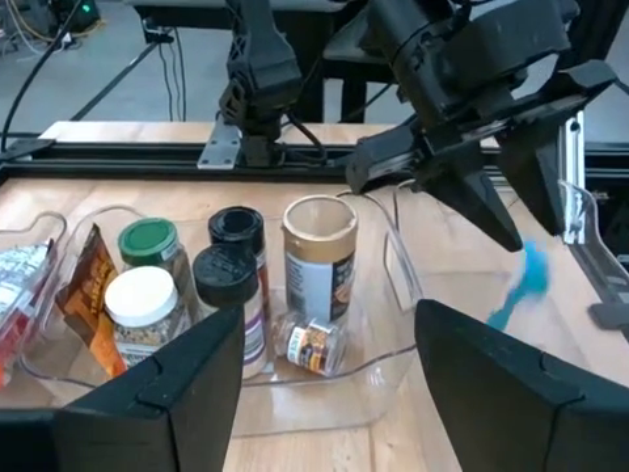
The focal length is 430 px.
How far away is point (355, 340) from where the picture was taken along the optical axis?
1.239ft

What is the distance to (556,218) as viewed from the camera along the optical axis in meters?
0.277

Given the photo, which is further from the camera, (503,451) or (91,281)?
(91,281)

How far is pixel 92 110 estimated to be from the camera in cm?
272.6

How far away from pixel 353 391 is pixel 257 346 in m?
0.085

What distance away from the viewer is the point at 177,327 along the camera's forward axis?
11.27 inches

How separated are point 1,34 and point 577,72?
4478 mm

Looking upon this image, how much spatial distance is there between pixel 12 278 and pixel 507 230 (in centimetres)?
33.6

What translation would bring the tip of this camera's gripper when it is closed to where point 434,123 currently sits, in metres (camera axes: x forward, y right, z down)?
(0.157, 0.070, -0.089)

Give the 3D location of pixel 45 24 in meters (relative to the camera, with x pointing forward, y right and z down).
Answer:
(3.658, -2.429, -1.909)

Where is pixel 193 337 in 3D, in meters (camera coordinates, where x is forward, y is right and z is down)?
(0.081, -0.024, 0.020)

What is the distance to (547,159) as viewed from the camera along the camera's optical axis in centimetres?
27.8

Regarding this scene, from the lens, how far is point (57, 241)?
315 millimetres

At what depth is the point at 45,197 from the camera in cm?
53.9

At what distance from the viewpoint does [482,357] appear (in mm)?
76

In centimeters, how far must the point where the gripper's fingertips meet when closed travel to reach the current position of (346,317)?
27.4

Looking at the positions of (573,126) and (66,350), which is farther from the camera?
(573,126)

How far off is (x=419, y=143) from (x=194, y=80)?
2871mm

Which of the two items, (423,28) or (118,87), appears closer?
(423,28)

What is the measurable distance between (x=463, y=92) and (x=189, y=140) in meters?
0.478

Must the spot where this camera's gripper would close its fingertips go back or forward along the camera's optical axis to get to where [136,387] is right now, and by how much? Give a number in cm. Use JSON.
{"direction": "back", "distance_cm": 4.8}

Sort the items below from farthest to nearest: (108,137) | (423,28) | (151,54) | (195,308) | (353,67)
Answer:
(151,54)
(353,67)
(108,137)
(195,308)
(423,28)

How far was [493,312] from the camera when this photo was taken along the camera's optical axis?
405 mm

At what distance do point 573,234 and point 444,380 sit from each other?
0.471 m

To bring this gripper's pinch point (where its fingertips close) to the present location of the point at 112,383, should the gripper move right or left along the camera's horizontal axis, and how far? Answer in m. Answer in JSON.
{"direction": "left", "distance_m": 0.034}

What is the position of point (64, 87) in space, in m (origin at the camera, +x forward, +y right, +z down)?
(3.021, -1.852, -1.103)

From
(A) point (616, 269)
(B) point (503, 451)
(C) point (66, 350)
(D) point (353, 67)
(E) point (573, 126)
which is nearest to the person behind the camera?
(B) point (503, 451)
